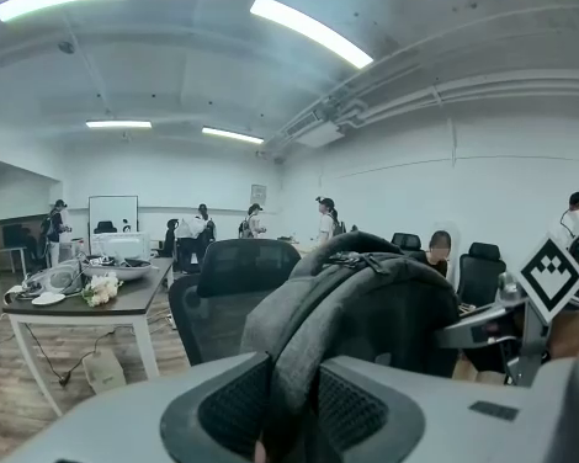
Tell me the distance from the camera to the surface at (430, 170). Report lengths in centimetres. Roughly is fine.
218cm.
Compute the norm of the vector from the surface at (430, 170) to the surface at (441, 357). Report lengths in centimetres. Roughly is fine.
286cm.
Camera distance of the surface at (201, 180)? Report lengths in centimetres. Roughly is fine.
469cm.
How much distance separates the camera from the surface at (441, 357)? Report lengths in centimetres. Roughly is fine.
15cm.
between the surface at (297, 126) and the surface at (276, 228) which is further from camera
The surface at (276, 228).
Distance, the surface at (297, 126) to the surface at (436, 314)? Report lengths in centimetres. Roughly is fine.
398cm.
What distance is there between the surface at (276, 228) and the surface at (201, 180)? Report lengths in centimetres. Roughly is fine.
259cm.
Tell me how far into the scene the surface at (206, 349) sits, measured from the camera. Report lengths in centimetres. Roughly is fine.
46cm.
